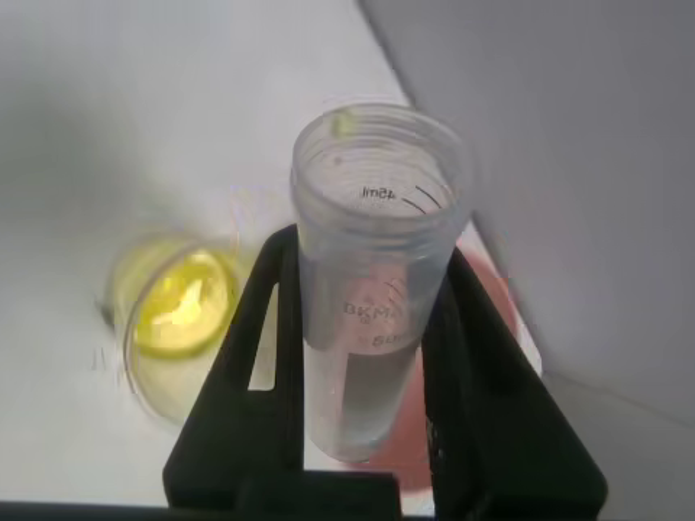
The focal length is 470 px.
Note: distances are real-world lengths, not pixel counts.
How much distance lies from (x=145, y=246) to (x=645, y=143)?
27.2 cm

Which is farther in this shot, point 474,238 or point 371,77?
point 474,238

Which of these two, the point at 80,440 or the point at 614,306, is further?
the point at 614,306

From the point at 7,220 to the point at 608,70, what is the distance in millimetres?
307

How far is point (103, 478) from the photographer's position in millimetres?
259

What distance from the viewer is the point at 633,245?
11.62 inches

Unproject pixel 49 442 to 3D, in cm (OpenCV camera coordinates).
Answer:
(-16.2, 9.9, 24.3)

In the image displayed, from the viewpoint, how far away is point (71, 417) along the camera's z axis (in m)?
0.248

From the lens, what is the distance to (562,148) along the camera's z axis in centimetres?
28.4

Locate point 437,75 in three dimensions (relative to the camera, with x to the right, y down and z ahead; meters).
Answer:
(0.059, -0.121, 0.313)

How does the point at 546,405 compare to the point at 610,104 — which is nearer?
the point at 546,405

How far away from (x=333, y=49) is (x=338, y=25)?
1.7cm

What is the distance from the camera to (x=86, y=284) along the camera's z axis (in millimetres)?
246

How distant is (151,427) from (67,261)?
0.356 ft

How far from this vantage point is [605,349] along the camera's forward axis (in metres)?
0.382

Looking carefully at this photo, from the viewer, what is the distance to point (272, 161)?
296 mm

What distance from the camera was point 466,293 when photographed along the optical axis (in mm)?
102

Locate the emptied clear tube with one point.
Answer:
(377, 275)
